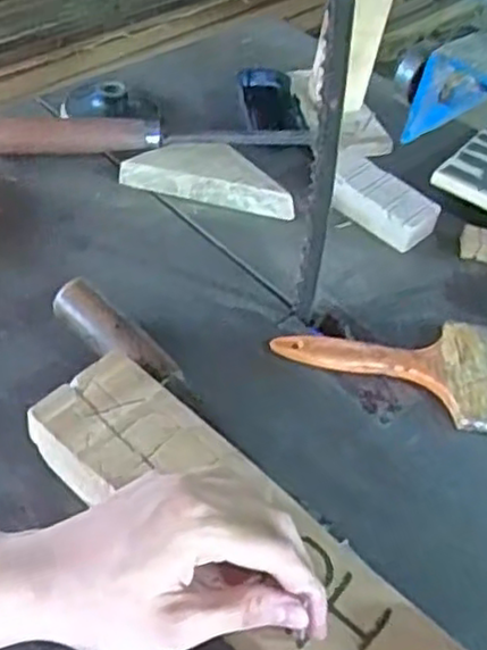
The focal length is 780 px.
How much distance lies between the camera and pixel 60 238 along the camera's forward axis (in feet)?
1.977

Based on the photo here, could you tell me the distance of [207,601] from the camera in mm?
363

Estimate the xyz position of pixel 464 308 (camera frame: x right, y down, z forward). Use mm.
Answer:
(164, -13, 607)

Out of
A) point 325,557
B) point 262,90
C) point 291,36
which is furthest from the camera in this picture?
point 291,36

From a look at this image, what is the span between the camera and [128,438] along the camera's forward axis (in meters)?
0.448

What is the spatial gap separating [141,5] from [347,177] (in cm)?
118.0

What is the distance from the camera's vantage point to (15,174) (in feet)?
2.095

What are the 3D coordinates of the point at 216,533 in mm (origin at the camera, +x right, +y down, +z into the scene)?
(-13, 92, 358)

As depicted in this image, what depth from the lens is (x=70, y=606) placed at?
0.347 m

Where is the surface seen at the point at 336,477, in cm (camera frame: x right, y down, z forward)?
(5.5, 9.1, 48.8)

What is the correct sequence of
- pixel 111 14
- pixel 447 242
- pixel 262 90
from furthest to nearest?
pixel 111 14 → pixel 262 90 → pixel 447 242

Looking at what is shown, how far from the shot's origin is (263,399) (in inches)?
20.31

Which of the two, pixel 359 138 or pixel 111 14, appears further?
pixel 111 14

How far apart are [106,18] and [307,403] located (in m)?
1.324

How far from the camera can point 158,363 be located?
0.493 metres

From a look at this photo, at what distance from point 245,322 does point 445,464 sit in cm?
16.3

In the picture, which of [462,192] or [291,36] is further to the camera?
[291,36]

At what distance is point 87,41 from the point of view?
1.583 metres

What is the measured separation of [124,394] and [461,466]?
21.3cm

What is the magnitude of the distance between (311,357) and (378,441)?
71 mm

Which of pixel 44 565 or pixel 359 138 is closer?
pixel 44 565

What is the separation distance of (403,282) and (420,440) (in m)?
0.150

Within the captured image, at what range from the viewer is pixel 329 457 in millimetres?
495
